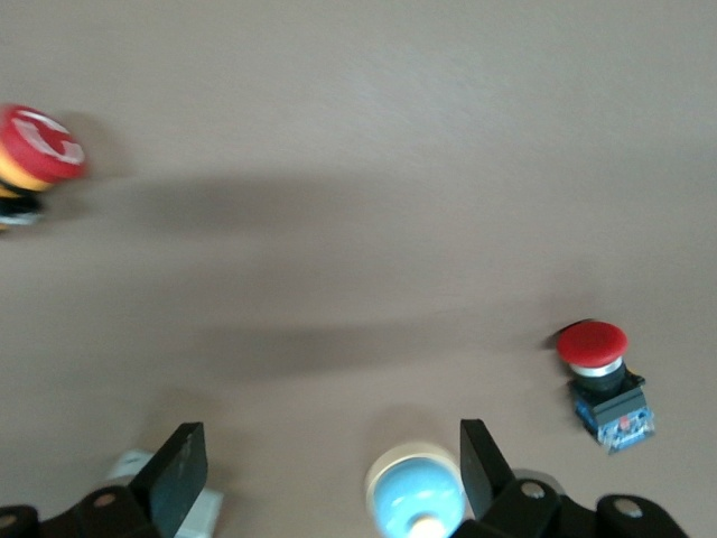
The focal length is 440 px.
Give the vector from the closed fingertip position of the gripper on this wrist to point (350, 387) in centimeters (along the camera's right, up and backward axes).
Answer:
(0.4, -1.4, -11.0)

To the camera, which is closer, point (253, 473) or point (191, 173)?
point (191, 173)

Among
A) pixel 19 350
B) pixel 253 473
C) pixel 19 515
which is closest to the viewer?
pixel 19 515

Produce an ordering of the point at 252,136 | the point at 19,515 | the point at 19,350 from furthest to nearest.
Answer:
the point at 19,350 → the point at 252,136 → the point at 19,515

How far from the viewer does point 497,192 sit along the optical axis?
0.247 m

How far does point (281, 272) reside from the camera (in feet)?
0.820

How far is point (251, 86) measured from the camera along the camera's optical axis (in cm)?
22.2

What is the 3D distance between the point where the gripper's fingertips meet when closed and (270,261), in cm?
11.4

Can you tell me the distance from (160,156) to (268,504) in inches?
9.18

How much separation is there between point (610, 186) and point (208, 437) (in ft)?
0.948

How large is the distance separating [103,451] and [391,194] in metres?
0.240

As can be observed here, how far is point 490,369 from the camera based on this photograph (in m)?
0.278

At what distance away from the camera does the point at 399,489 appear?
10.58 inches

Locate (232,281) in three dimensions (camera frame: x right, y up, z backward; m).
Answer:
(-0.074, -0.006, -0.249)

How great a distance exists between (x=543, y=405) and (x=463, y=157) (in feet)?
0.568

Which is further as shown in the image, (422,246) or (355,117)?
(422,246)

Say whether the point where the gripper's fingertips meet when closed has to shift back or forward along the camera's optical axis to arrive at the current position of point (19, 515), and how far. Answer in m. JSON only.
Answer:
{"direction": "back", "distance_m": 0.066}

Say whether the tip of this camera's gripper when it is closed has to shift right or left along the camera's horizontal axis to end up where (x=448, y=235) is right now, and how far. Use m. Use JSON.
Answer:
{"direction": "right", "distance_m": 0.062}

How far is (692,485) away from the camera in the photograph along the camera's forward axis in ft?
1.039

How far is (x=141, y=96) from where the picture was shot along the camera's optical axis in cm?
21.9

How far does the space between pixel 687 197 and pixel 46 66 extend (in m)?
0.358

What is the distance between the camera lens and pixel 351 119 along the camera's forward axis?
9.07 inches

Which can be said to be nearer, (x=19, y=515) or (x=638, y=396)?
(x=19, y=515)

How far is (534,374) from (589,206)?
11.1 centimetres

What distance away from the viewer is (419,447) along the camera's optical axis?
0.287m

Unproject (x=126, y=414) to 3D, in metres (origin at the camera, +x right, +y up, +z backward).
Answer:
(-0.145, -0.089, -0.266)

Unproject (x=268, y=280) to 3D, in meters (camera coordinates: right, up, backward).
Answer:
(-0.053, -0.006, -0.250)
